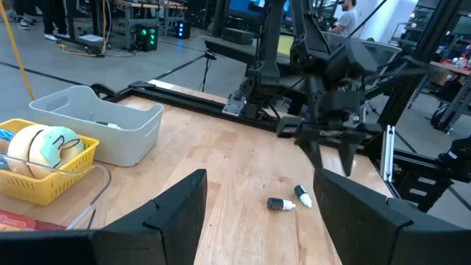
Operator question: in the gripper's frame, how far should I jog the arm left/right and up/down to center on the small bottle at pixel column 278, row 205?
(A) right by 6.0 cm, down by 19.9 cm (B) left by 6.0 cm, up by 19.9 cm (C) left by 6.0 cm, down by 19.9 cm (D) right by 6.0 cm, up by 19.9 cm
(A)
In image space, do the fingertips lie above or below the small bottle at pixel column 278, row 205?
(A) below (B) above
(B)
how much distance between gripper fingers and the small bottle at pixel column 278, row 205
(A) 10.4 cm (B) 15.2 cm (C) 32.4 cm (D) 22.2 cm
(C)
